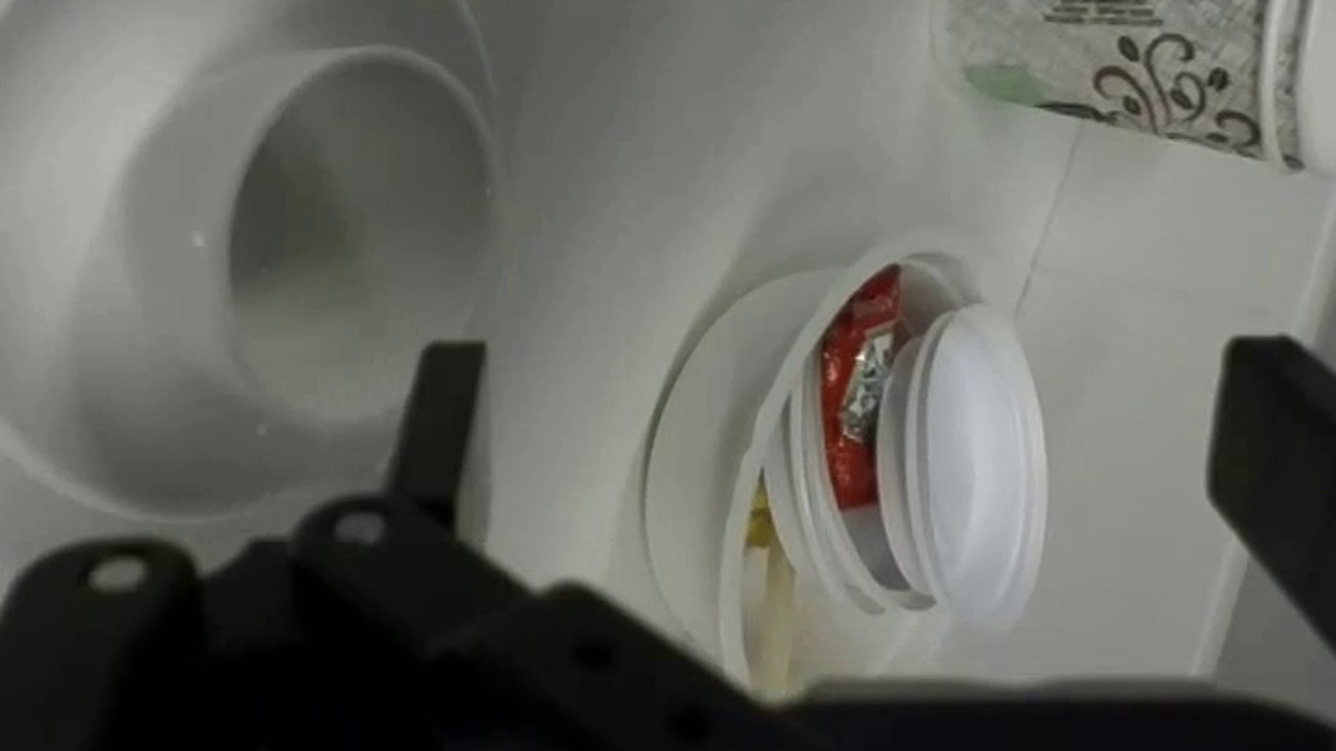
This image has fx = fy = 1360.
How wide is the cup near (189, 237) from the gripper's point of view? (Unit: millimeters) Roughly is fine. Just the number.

79

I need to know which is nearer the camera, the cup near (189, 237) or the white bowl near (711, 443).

cup

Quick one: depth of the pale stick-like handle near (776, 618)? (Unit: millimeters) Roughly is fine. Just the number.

362

